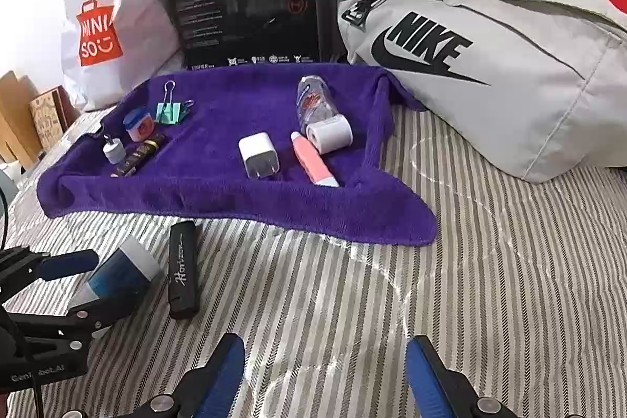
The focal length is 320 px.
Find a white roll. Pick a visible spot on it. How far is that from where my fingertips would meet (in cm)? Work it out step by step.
Where the fingertips would meet: pixel (328, 347), depth ≈ 12.9 cm
White roll: pixel (329, 136), depth ≈ 25.7 cm
Forward = object depth - fingertip depth = 25.7 - 12.9 = 12.8 cm
Right of the fingertips ≈ 0.2 cm
Down from the fingertips ≈ -13.8 cm
Straight-line distance = √(forward² + right² + down²) = √(12.8² + 0.2² + (-13.8)²) = 18.8 cm
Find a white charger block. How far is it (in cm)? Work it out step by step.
Pixel: (259, 155)
Opposite edges: (243, 161), (275, 150)
Apparent size = √((275 - 243)² + (161 - 150)²) = 34 px
Actual size ≈ 2.7 cm
Depth = focal length · actual size / apparent size = 320 · 2.7 / 34 = 25.4 cm
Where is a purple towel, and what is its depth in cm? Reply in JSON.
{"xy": [367, 214], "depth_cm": 20.9}
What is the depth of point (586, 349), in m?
0.167
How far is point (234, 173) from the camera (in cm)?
27.0
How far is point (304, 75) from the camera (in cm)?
32.7
